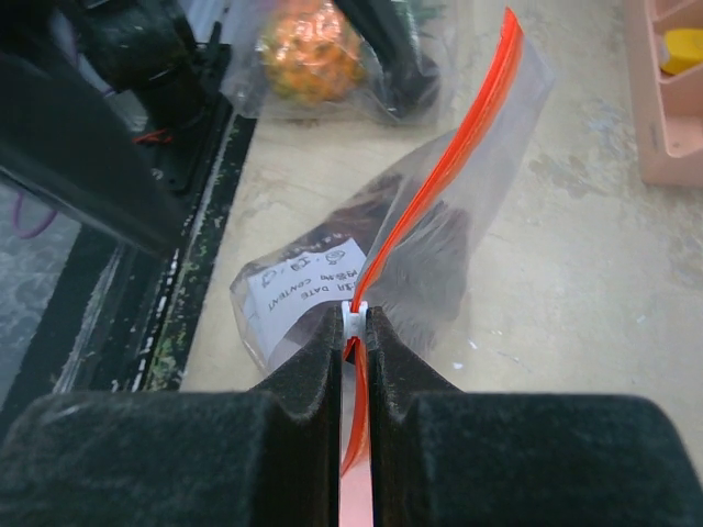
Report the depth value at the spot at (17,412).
361 millimetres
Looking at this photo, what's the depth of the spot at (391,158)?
434 millimetres
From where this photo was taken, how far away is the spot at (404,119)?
425 millimetres
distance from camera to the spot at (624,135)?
422 millimetres
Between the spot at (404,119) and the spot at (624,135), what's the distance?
218 millimetres
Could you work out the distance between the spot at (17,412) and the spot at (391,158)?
405 millimetres
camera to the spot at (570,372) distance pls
344 millimetres
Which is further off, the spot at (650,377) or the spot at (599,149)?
the spot at (599,149)
